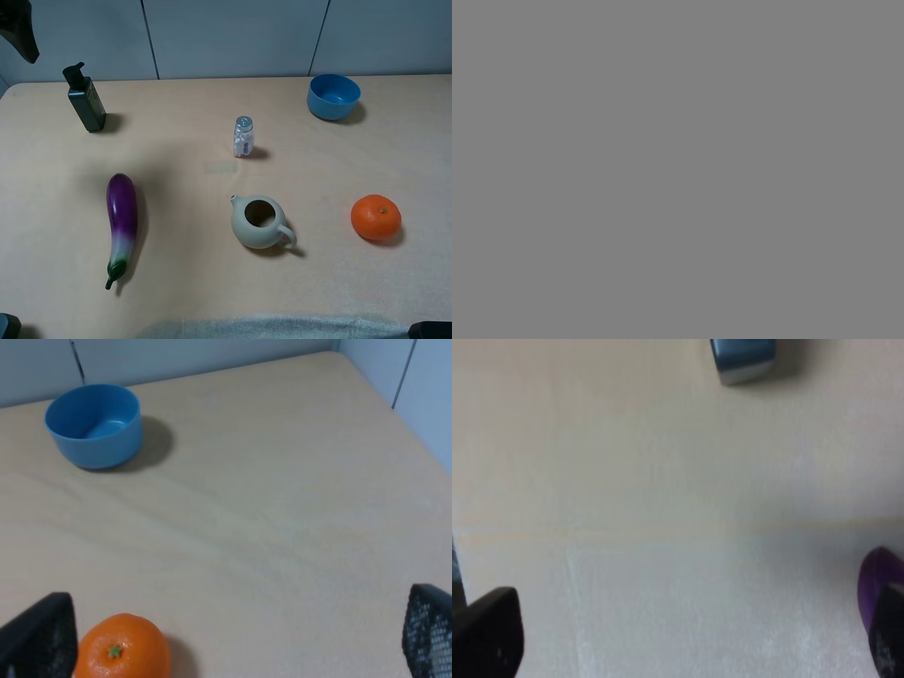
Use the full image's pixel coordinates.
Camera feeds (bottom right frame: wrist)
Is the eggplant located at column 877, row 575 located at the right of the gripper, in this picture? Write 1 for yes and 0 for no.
1

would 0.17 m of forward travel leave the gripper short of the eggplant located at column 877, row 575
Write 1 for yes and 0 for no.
0

